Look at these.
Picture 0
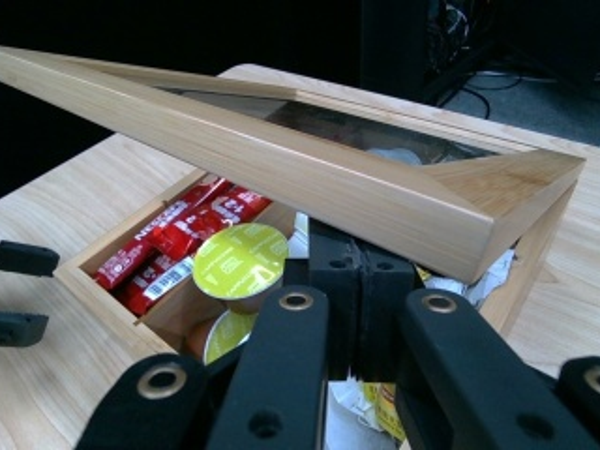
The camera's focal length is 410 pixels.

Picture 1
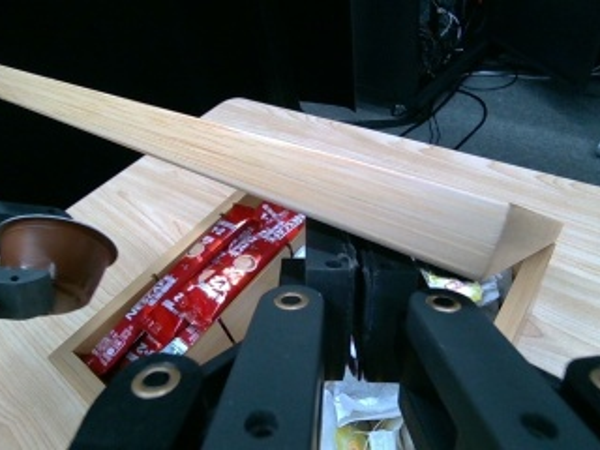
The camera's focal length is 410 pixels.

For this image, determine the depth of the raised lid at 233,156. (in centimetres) 9.1
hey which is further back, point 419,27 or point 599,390 point 419,27
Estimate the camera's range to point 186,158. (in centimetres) 9.9
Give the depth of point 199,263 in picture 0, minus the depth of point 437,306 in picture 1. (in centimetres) 14.8
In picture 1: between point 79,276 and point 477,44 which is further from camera point 477,44
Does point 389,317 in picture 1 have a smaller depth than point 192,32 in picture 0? yes
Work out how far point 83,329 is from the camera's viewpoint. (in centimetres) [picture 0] 31.0
